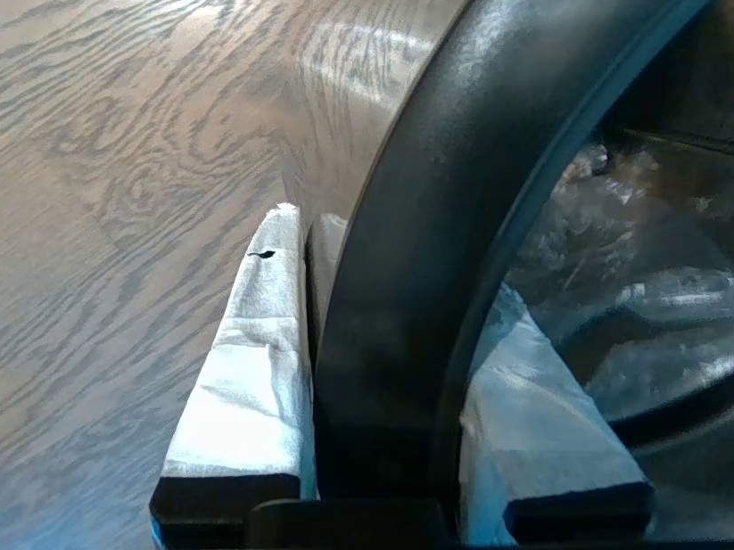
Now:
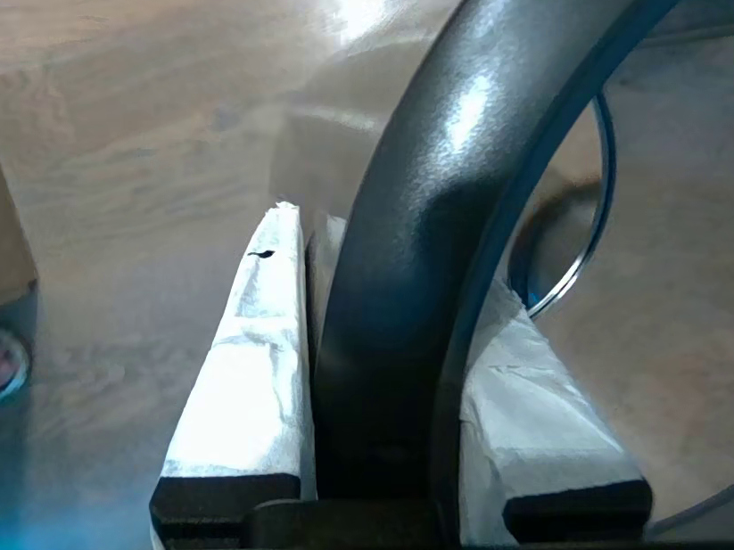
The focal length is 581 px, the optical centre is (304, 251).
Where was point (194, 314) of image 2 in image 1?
out of view
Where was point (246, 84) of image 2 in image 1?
out of view
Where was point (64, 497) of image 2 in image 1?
out of view
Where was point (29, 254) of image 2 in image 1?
out of view
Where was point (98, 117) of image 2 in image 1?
out of view
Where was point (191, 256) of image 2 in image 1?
out of view
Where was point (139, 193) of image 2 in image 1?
out of view
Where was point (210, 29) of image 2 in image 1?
out of view
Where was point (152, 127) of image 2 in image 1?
out of view
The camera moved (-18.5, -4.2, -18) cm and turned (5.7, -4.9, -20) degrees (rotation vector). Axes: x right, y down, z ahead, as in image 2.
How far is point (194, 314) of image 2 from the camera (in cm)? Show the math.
Same point in image 1: out of view, so can't triangulate
Depth ≈ 79.0 cm
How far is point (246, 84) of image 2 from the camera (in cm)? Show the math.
Same point in image 1: out of view, so can't triangulate
Depth ≈ 72.3 cm
